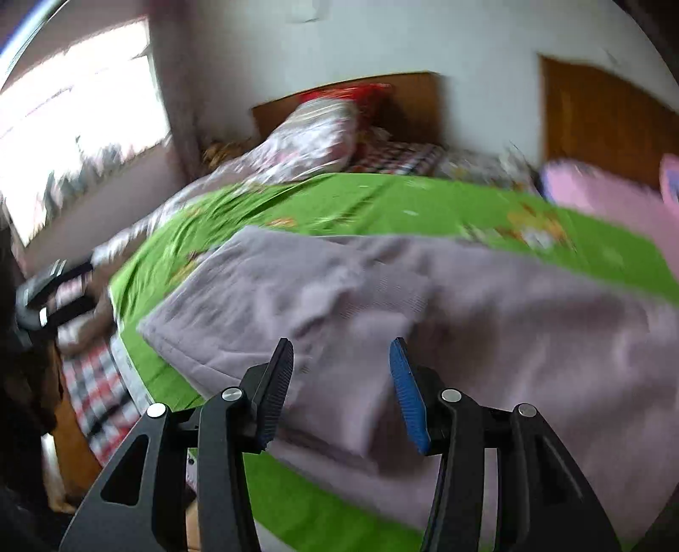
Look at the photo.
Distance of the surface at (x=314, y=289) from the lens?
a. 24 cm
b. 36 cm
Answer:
a
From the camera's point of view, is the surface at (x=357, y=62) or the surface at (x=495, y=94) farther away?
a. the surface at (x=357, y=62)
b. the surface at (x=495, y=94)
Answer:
a
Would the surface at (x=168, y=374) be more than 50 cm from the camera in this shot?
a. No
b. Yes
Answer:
a
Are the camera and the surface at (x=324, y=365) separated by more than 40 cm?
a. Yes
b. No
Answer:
b
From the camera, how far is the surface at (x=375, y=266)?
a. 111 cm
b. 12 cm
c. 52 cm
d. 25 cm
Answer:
d
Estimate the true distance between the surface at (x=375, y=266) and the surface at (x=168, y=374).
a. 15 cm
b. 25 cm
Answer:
b
